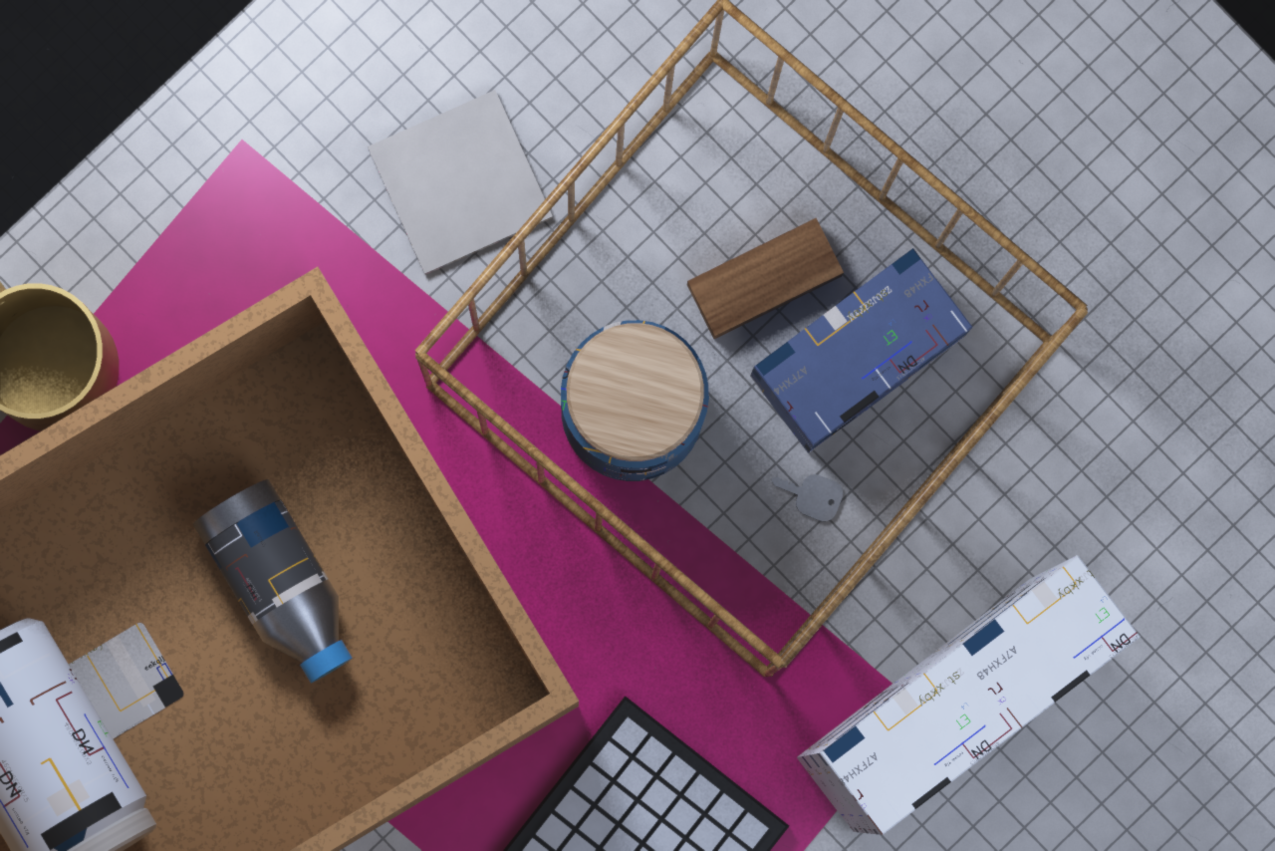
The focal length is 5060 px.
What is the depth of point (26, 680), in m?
3.062
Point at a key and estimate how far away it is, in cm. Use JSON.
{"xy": [814, 496], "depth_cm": 315.9}
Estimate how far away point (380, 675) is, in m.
3.148
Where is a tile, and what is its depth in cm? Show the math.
Location: (458, 181)
Edge pixels: (431, 117), (489, 246)
Size in the image = √((489 − 431)² + (246 − 117)²) = 141 px
Real size ≈ 8.8 cm
Depth = focal length × real size / size in the image = 5060 × 8.8 / 141 = 315.8 cm
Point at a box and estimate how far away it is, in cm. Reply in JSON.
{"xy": [968, 698], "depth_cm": 285.5}
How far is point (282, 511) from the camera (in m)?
3.115
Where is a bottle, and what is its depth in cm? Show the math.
Location: (276, 578)
Edge pixels: (229, 499), (332, 671)
Size in the image = √((332 − 229)² + (671 − 499)²) = 200 px
Real size ≈ 12.3 cm
Depth = focal length × real size / size in the image = 5060 × 12.3 / 200 = 311.2 cm
